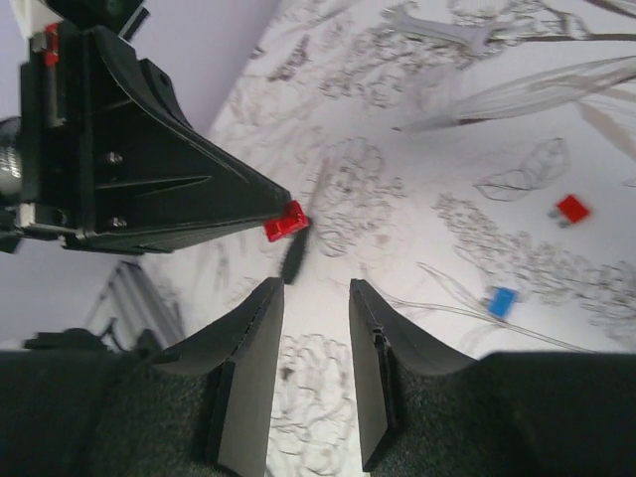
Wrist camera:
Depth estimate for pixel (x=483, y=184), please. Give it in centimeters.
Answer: 30.5 cm
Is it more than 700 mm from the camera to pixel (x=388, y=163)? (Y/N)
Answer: N
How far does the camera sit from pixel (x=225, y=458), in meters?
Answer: 0.069 m
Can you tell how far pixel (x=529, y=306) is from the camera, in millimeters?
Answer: 253 mm
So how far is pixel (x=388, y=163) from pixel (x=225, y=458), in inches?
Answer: 13.4 in
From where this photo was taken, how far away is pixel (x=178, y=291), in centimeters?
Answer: 55.5 cm
